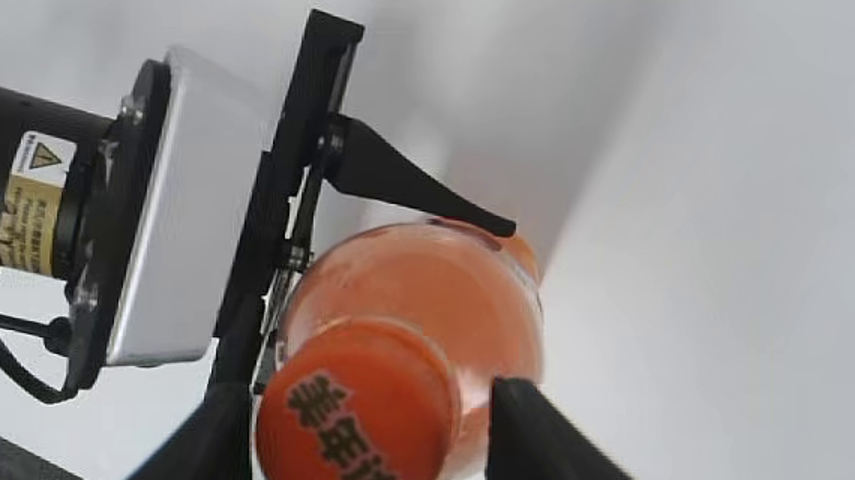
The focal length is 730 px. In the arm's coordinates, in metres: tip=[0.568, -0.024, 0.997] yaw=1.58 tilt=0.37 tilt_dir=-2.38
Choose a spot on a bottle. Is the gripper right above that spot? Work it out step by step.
Bottle: pixel (399, 327)
Where the gripper would land: (371, 439)
Gap right in the image ≈ 0.004 m
Gap up in the image ≈ 0.019 m
Image right, in the arm's axes = (cos(yaw), sin(yaw)) = (cos(1.58), sin(1.58)) = (-0.009, 1.000)
Image up, in the arm's axes = (-sin(yaw), cos(yaw)) = (-1.000, -0.009)
Move = gap right × image right + gap up × image up = 0.004 × (-0.009, 1.000) + 0.019 × (-1.000, -0.009) = (-0.019, 0.004) m
Goal = tip + move = (0.568, -0.024) + (-0.019, 0.004) = (0.549, -0.020) m
Distance to move = √((-0.019)² + 0.004²) = 0.019 m
Lined up (within 0.02 m)? 0.019 < 0.02, so yes
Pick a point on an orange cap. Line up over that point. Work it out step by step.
Orange cap: pixel (356, 416)
Where the gripper would land: (371, 439)
Gap right in the image ≈ 0.000 m
Gap up in the image ≈ 0.008 m
Image right, in the arm's axes = (cos(yaw), sin(yaw)) = (cos(1.58), sin(1.58)) = (-0.009, 1.000)
Image up, in the arm's axes = (-sin(yaw), cos(yaw)) = (-1.000, -0.009)
Move = gap right × image right + gap up × image up = 0.000 × (-0.009, 1.000) + 0.008 × (-1.000, -0.009) = (-0.008, 0.000) m
Goal = tip + move = (0.568, -0.024) + (-0.008, 0.000) = (0.560, -0.024) m
Distance to move = √((-0.008)² + 0.000²) = 0.008 m
Already lined up (within 0.02 m)? 0.008 < 0.02, so yes
